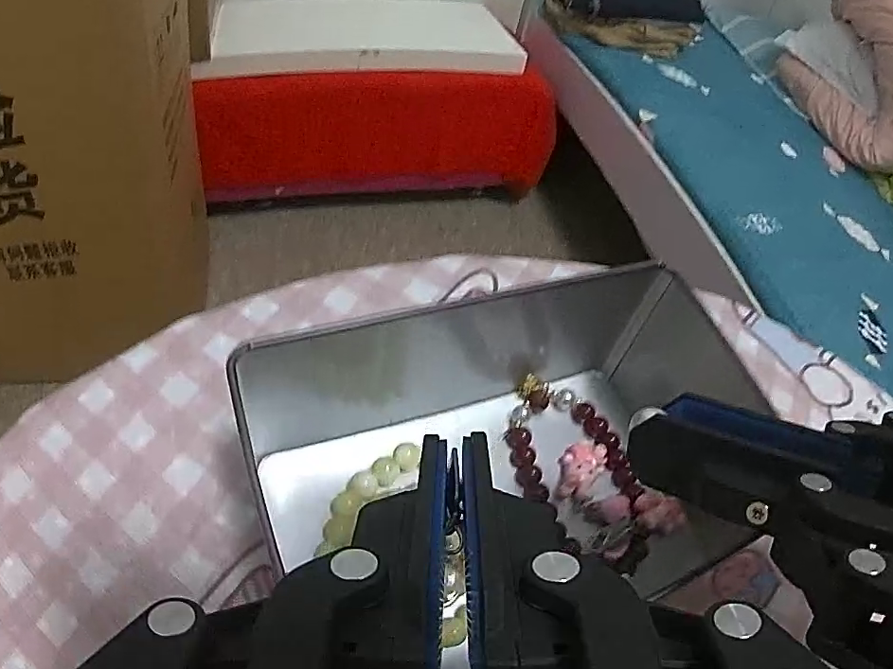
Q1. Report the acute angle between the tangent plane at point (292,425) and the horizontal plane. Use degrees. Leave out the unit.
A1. 88

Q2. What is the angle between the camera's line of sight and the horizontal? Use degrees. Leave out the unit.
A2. 51

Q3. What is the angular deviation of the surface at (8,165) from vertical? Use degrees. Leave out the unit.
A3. 0

